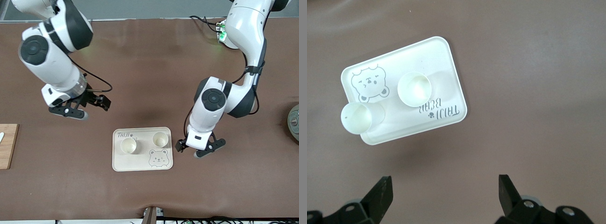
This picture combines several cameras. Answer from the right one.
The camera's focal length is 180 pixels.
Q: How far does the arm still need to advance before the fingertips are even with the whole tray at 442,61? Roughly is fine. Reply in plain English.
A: The remaining forward travel before the fingers are even with the whole tray at 442,61 is 31cm.
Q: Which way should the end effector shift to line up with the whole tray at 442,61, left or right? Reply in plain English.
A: To center on the whole tray at 442,61, the arm must translate left.
